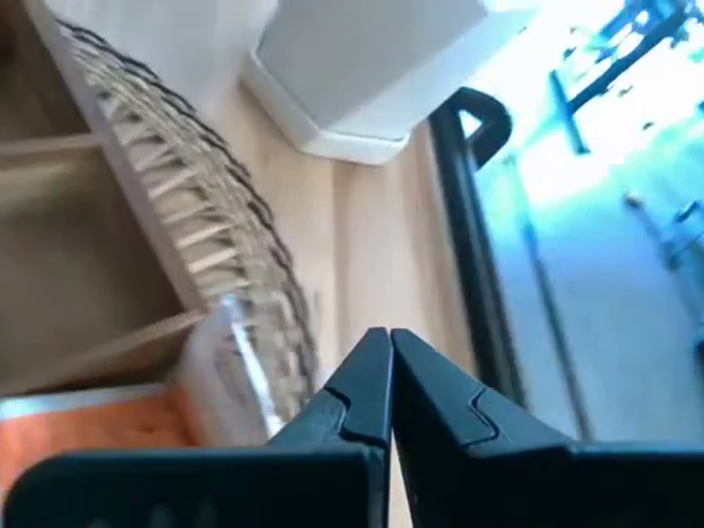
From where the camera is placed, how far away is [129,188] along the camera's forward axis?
183 mm

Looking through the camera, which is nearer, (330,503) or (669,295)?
(330,503)

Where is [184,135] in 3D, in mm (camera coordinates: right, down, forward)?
(-87, -66, 249)

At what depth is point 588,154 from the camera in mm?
2879

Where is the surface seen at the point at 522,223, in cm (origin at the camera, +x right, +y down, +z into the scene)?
(74.7, -17.6, 211.1)

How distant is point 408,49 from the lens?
0.244 metres

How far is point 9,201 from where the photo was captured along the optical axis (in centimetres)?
18.2

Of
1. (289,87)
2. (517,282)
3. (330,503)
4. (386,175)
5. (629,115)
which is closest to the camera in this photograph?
(330,503)

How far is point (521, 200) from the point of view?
2.205 metres

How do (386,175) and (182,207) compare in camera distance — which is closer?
(182,207)

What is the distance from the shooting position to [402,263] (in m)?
0.299

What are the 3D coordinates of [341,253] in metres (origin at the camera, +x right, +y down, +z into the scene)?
(-0.006, -0.006, 0.277)

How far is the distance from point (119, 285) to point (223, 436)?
82 millimetres

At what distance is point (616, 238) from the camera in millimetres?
2515

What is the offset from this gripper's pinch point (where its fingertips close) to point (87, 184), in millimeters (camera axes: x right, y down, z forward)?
(-115, -51, 80)

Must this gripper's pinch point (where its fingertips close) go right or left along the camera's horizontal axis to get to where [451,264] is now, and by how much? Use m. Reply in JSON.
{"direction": "right", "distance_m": 0.056}

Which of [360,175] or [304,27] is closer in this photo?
[304,27]

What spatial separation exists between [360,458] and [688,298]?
125.01 inches

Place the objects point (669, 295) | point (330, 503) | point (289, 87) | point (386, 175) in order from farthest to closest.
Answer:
point (669, 295)
point (386, 175)
point (289, 87)
point (330, 503)

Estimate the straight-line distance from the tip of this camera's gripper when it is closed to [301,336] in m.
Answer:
0.129

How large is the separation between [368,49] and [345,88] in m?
0.026

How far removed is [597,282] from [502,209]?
1.916 feet

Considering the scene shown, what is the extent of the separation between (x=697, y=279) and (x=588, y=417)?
167.3 centimetres

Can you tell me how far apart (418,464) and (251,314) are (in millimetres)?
155

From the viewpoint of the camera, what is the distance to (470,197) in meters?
0.348

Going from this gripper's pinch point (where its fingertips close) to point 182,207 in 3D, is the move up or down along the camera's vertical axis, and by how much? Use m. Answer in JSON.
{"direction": "up", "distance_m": 0.046}

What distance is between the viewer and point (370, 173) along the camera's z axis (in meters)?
0.324
